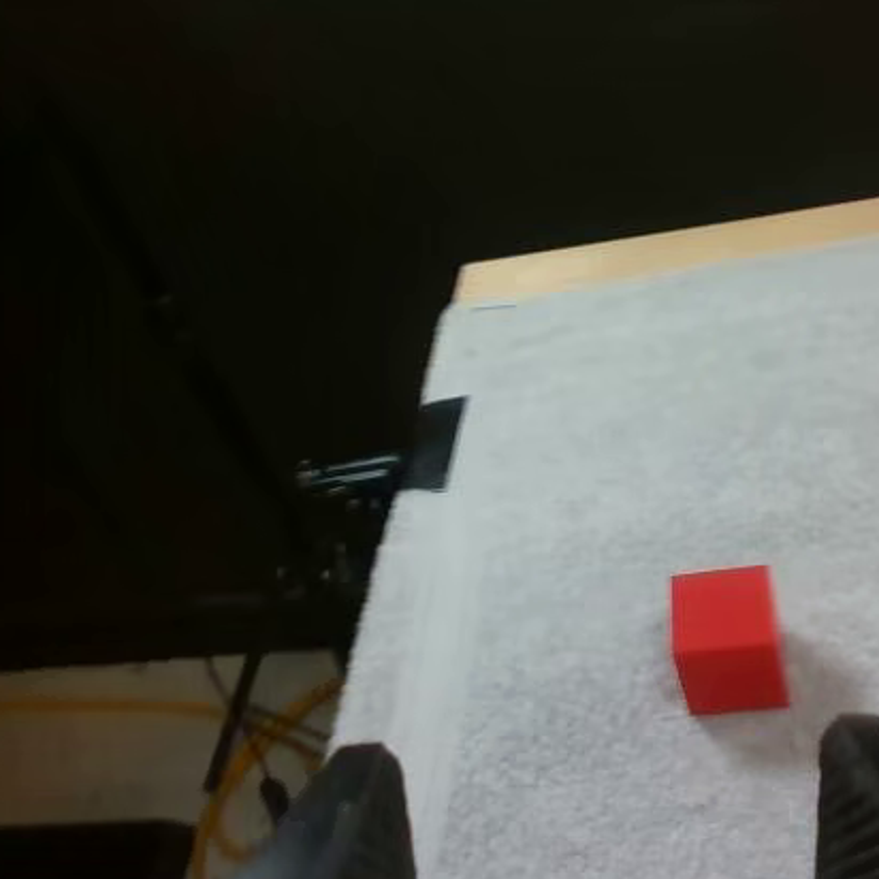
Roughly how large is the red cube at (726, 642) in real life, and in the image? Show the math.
Real size ≈ 5.2 cm
Opposite edges: (718, 570), (734, 710)
Size in the image = √((734 - 718)² + (710 - 570)²) = 141 px
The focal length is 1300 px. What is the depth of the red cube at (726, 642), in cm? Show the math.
Distance = focal length · real size / size in the image = 1300 · 5.2 / 141 = 47.9 cm
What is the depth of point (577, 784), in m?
0.488
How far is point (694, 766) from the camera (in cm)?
48.2
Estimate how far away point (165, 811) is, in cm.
146.8
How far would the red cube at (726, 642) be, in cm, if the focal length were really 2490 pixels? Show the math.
Distance = focal length · real size / size in the image = 2490 · 5.2 / 141 = 91.8 cm
